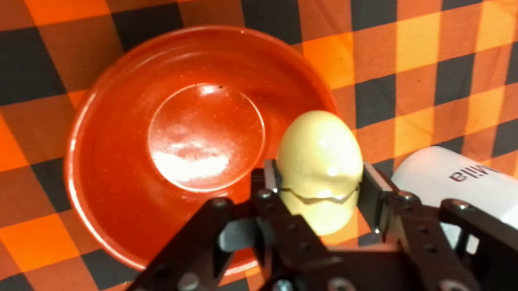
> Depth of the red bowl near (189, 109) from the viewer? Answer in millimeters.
around 217 mm
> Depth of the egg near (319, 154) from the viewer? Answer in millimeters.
around 140 mm
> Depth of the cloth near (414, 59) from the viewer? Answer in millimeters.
around 251 mm
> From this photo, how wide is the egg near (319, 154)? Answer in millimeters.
around 41 mm
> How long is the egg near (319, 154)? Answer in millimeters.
around 63 mm
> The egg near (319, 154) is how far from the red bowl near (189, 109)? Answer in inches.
around 4.5 in
